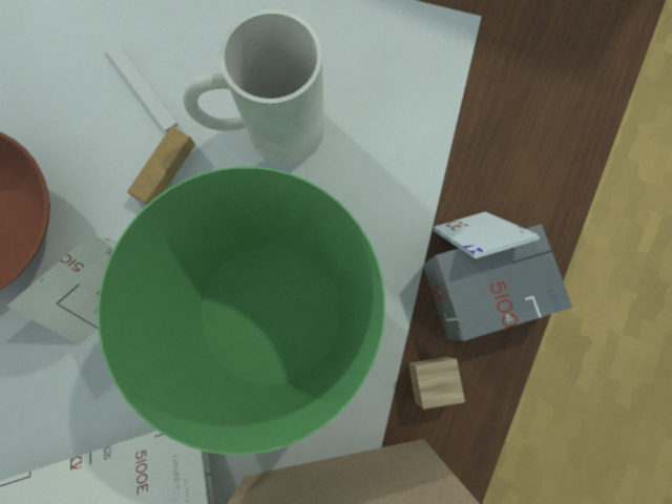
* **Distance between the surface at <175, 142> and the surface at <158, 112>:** 4.0 cm
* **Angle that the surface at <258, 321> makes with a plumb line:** 90°
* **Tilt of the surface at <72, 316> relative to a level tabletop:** 52°
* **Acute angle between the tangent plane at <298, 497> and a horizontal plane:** 90°
